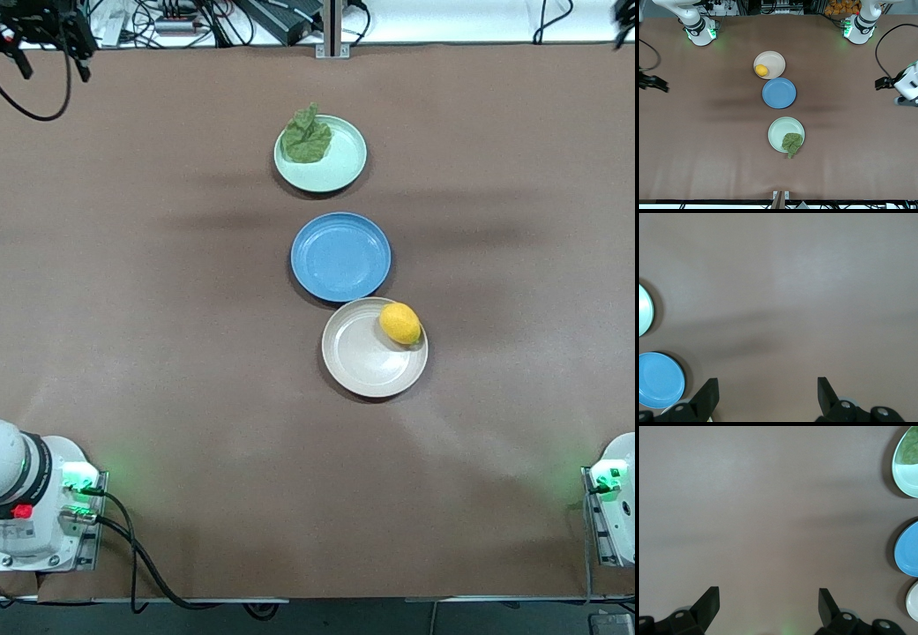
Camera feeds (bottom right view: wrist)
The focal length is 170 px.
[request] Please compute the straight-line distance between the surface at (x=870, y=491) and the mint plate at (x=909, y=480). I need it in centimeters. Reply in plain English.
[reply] The surface at (x=870, y=491) and the mint plate at (x=909, y=480) sit about 9.9 centimeters from each other.
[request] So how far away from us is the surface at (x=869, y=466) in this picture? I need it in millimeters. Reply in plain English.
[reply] The surface at (x=869, y=466) sits 447 millimeters from the camera.
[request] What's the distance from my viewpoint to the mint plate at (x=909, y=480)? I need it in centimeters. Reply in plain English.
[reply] The distance from the camera to the mint plate at (x=909, y=480) is 44.9 centimeters.
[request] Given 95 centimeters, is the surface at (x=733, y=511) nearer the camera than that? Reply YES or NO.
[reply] YES
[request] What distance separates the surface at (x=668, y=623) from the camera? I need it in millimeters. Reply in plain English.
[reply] From the lens, the surface at (x=668, y=623) is about 101 millimeters away.
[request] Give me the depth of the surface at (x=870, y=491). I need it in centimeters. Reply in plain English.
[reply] The surface at (x=870, y=491) is at a depth of 46.6 centimeters.
